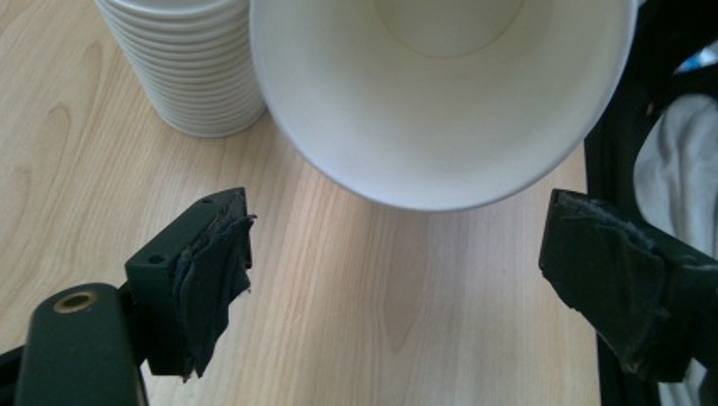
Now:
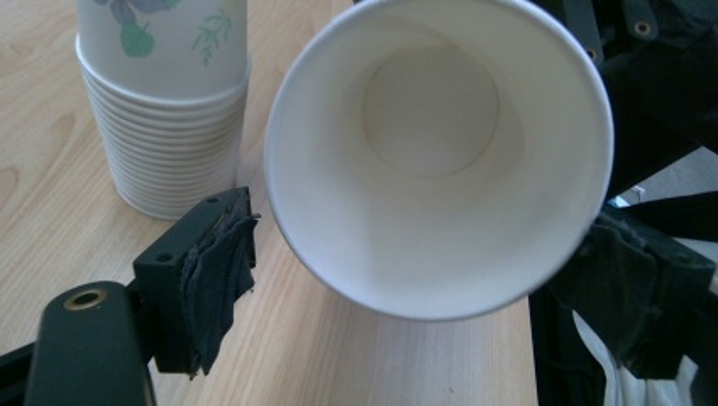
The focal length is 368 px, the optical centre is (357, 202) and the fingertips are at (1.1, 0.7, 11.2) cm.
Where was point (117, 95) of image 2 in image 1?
[128, 12]
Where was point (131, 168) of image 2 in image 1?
[164, 90]
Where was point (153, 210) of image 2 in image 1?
[195, 130]
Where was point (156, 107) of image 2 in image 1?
[167, 19]
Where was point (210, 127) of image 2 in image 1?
[227, 36]
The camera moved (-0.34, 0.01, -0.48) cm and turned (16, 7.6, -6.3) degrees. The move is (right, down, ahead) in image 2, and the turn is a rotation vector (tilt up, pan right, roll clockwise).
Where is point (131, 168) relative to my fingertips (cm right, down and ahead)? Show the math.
Match in image 1: (164, 90)
Lens distortion: small, but the parallax is too slight for a reliable depth
Depth by eye ≈ 18.8 cm
Right of the camera ≈ -11.7 cm
Down from the camera ≈ -1.8 cm
From the fingertips = (right, down, depth) − fingertips = (-11.7, -1.8, 18.8) − (1.1, 0.7, 11.2) = (-12.8, -2.5, 7.6) cm
Would closing now pinch that exact spot? no
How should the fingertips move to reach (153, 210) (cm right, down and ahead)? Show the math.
Match in image 1: (195, 130)
Lens distortion: small, but the parallax is too slight for a reliable depth
Depth by eye ≈ 21.5 cm
Right of the camera = (x − centre x) × depth / focal length = (153 − 357) × 21.5 / 368 = -11.9 cm
Down from the camera = (y − centre y) × depth / focal length = (210 − 202) × 21.5 / 368 = 0.5 cm
From the fingertips = (right, down, depth) − fingertips = (-11.9, 0.5, 21.5) − (1.1, 0.7, 11.2) = (-13.0, -0.2, 10.3) cm
Would closing now pinch that exact spot? no
